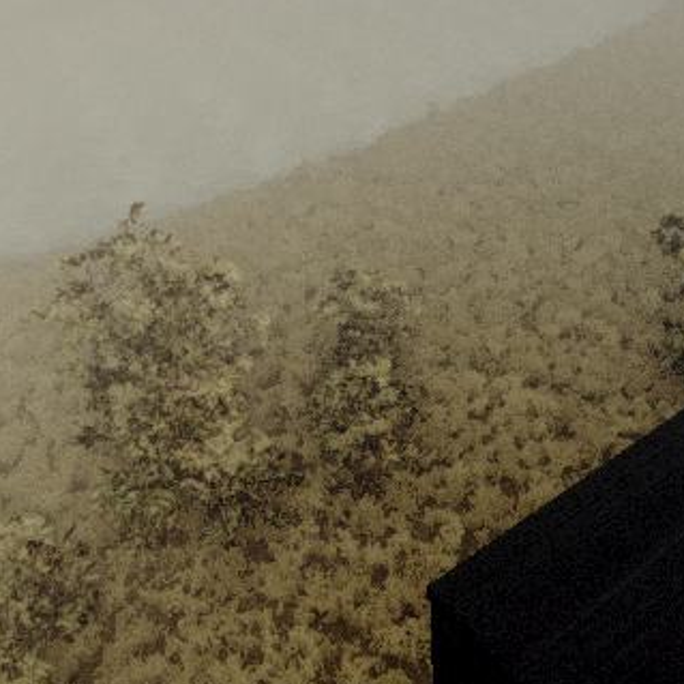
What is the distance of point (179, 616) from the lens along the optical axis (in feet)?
40.4

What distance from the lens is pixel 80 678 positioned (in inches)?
461

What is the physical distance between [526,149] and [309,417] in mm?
15203

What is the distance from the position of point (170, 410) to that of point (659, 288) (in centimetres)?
1220

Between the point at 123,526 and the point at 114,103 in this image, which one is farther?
the point at 114,103

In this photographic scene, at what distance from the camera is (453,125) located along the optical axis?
27.5m

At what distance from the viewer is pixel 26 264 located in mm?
21694

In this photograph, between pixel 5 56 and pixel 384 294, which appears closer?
pixel 384 294

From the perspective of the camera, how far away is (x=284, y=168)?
25830 millimetres

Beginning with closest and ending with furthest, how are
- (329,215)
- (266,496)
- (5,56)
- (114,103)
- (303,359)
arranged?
(266,496), (303,359), (329,215), (114,103), (5,56)

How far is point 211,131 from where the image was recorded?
2989 centimetres

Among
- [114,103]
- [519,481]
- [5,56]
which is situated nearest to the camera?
[519,481]

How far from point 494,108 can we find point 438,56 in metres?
11.0

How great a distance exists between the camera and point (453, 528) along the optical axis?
12.8 meters

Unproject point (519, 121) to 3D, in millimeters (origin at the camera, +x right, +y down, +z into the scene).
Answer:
(7029, -8730, 25870)

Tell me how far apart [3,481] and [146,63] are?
31.8 metres

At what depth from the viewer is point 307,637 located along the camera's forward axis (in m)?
11.5

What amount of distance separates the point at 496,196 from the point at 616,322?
7092mm

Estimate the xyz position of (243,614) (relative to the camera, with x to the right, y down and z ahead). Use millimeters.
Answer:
(-1553, 4280, 11757)

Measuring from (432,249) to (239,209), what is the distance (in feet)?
23.0

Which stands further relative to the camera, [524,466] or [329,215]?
[329,215]
